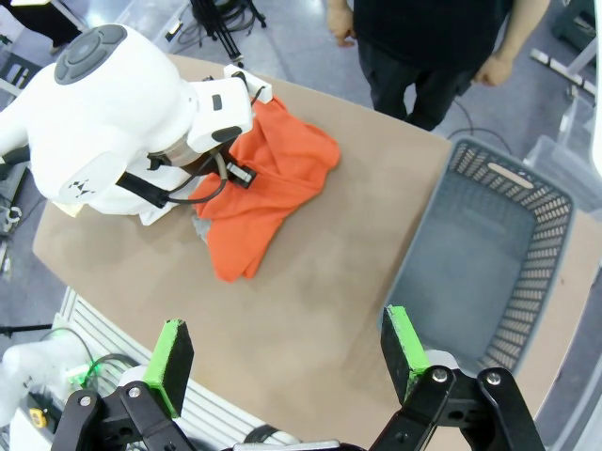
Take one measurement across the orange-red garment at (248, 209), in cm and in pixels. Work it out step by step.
Actual span ≈ 27.9 cm
Edges: (213, 267), (302, 121)
Span in pixels = √((302 − 213)² + (267 − 121)²) = 171 px
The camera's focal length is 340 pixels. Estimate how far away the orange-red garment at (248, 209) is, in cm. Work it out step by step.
Distance = focal length × actual span / span in pixels = 340 × 27.9 / 171 = 55.5 cm
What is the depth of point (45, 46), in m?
2.064
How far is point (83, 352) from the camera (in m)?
0.765
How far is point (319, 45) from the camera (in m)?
1.587
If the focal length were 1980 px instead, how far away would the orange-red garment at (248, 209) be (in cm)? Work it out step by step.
Distance = focal length × actual span / span in pixels = 1980 × 27.9 / 171 = 323.1 cm
